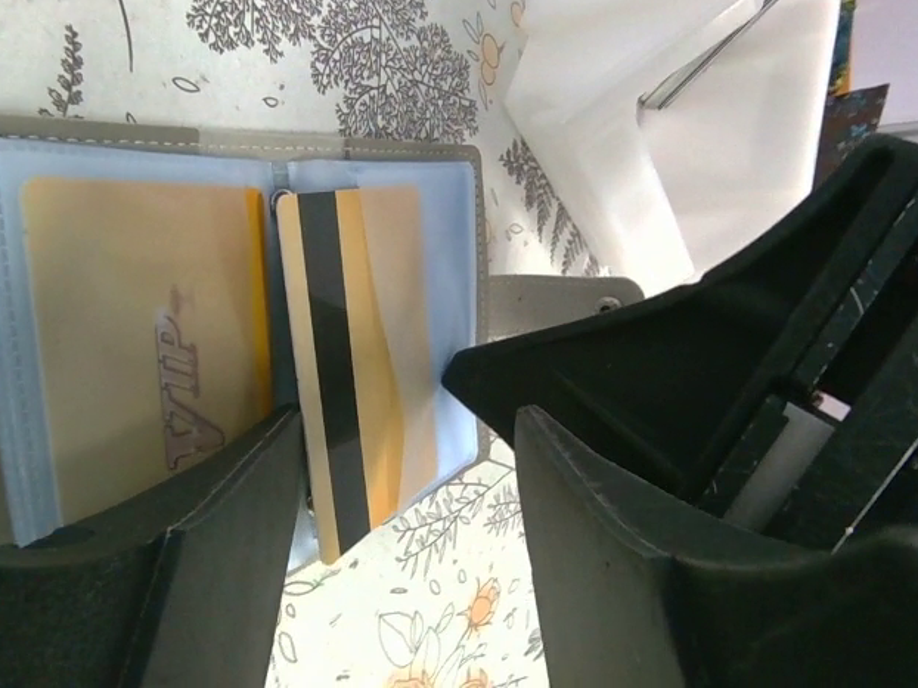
Is the orange-gold credit card at pixel (145, 251) leftwards compared to the claw? Yes or no?
yes

